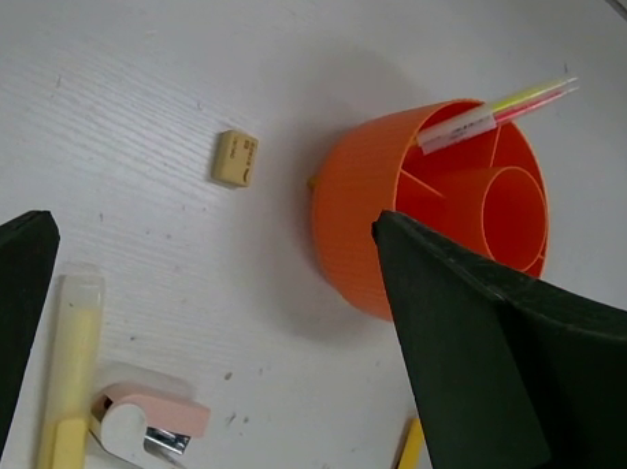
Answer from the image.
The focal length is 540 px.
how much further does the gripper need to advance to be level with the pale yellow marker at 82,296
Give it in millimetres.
Approx. 44 millimetres.
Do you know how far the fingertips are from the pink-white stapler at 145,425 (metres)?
I'd put it at 0.188 metres.
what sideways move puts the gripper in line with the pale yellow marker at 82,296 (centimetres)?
Roughly 7.7 centimetres left.
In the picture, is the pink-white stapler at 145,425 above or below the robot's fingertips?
The pink-white stapler at 145,425 appears below the robot's fingertips in the picture.
